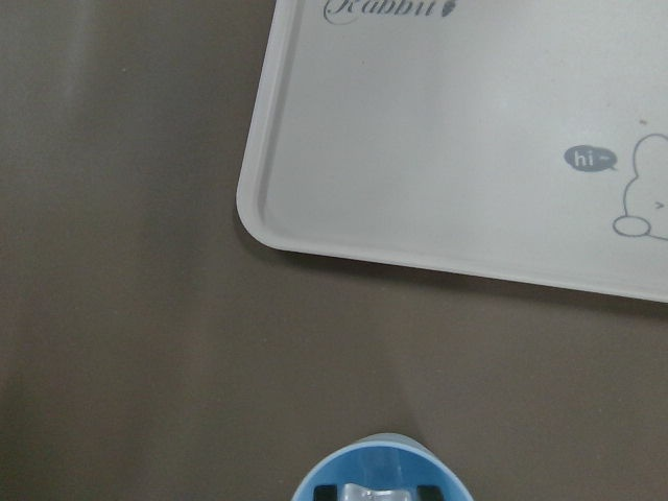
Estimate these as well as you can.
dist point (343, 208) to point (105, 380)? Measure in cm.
18.0 cm.
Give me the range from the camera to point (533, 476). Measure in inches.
9.9 in.
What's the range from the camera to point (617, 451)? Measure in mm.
247 mm.
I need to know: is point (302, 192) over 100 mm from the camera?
Yes.
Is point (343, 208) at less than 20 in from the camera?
Yes.
